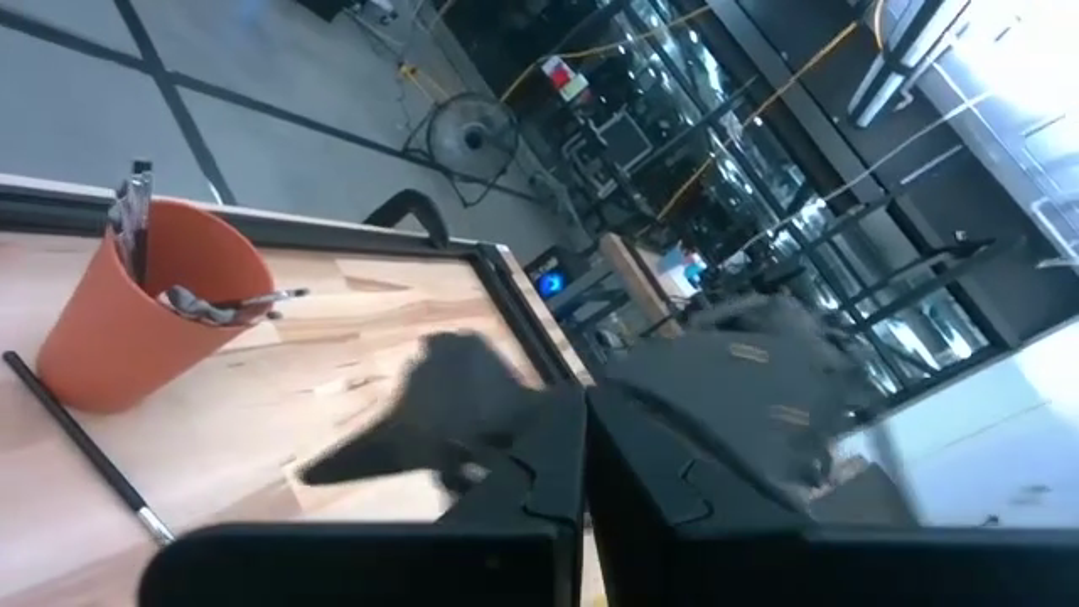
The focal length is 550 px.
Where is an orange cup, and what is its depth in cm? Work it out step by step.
Location: (122, 346)
Edge pixels: (101, 243), (186, 369)
Span in the image = √((186 - 101)² + (369 - 243)²) = 152 px
Real span ≈ 7.4 cm
Distance = focal length · real span / span in the image = 550 · 7.4 / 152 = 26.8 cm
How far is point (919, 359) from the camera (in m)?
4.400
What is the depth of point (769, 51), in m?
4.433
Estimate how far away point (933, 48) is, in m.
2.620
